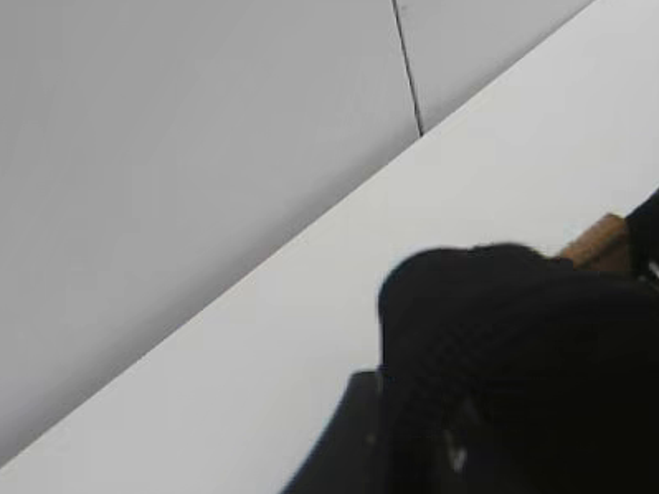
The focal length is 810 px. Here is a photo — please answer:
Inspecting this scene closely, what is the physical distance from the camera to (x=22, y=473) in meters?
0.41

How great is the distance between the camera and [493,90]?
595 millimetres

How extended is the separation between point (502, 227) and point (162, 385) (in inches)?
8.07

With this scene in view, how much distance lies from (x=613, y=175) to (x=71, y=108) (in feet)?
0.99

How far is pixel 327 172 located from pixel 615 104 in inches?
7.86

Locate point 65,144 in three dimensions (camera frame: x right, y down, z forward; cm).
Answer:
(-13.1, -5.1, 41.6)

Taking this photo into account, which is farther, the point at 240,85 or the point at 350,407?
the point at 240,85

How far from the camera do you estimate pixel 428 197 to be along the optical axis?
50.6 cm

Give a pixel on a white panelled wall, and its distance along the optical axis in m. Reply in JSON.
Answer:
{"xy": [109, 96], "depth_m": 0.422}

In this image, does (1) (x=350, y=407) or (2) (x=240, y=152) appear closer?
(1) (x=350, y=407)

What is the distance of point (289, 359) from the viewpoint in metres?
0.42

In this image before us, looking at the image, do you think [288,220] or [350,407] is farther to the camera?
[288,220]

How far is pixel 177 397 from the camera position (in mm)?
420

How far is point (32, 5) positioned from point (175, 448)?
0.708 feet

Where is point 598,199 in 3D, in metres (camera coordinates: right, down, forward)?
(0.155, -0.027, 0.458)

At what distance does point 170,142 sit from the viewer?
45.4 cm

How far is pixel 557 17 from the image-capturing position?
0.66 meters

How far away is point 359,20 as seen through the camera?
516 millimetres
